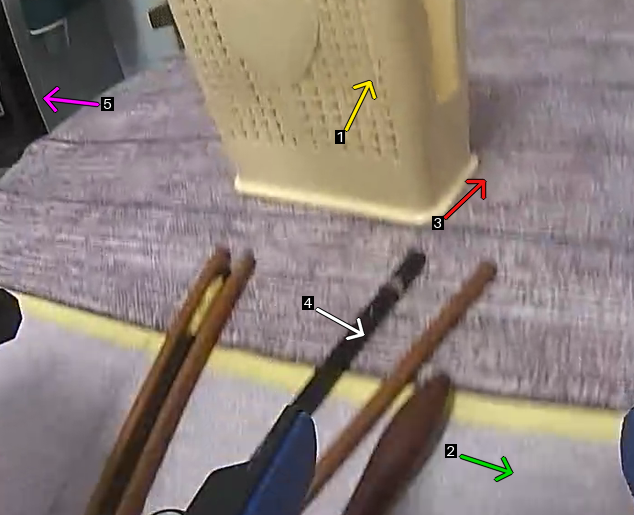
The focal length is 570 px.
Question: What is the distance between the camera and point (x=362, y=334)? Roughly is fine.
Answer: Approximately 0.22 meters.

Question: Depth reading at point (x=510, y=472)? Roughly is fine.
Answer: Approximately 0.16 meters.

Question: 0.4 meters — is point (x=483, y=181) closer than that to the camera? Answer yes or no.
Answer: yes

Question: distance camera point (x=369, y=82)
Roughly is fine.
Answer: Looks like 0.22 meters.

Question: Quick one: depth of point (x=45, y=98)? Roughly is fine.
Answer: Depth: 0.91 meters.

